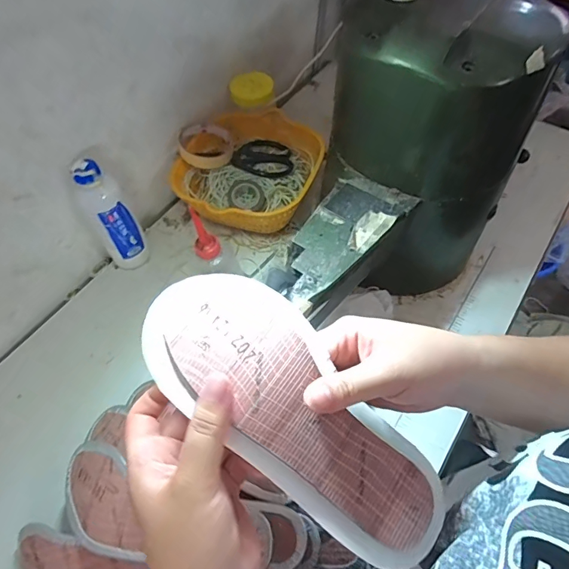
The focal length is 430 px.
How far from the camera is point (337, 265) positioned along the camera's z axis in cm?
41.0

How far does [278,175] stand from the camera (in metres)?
0.66

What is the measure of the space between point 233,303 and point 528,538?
0.686ft

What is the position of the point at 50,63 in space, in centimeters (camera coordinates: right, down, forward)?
(-24.3, -23.0, 44.5)

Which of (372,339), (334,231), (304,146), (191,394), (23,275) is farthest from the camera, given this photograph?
(304,146)

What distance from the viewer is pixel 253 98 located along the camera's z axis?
691 millimetres

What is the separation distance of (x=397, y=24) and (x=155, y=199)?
0.43 m

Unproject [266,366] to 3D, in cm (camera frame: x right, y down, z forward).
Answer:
(-1.1, 5.0, 26.1)

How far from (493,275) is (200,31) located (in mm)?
539

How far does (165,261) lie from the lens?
641 mm

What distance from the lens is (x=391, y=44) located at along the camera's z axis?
36.3cm

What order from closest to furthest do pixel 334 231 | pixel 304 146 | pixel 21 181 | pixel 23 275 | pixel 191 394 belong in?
pixel 191 394 → pixel 334 231 → pixel 21 181 → pixel 23 275 → pixel 304 146

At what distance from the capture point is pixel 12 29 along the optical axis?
15.97 inches

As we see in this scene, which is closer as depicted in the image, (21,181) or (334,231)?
(334,231)

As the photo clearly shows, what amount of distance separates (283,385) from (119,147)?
0.46 metres

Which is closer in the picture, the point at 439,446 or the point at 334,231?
the point at 334,231

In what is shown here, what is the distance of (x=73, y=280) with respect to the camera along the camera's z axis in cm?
60.9

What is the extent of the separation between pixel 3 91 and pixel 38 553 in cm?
44.1

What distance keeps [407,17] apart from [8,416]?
24.18 inches

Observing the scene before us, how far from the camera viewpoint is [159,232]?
673mm

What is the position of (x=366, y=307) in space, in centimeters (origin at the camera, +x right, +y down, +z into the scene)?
(11.0, 3.1, 57.6)

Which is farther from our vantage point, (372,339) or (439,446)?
(439,446)

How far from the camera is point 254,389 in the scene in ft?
0.83
